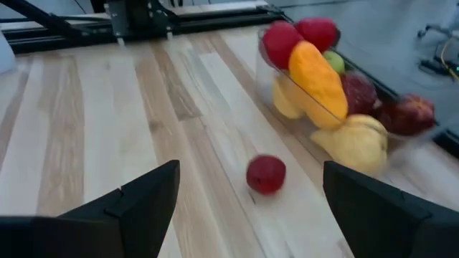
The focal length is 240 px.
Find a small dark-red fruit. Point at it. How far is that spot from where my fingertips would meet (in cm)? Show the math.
Where the fingertips would meet: pixel (252, 170), depth ≈ 10.9 cm
Small dark-red fruit: pixel (265, 174), depth ≈ 25.5 cm
Forward = object depth − fingertip depth = 25.5 − 10.9 = 14.6 cm
Right of the fingertips ≈ 2.9 cm
Down from the fingertips ≈ 3.0 cm
Straight-line distance = √(forward² + right² + down²) = √(14.6² + 2.9² + 3.0²) = 15.2 cm
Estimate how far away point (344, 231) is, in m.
0.09
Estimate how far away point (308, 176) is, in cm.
30.3
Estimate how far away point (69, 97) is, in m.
0.38
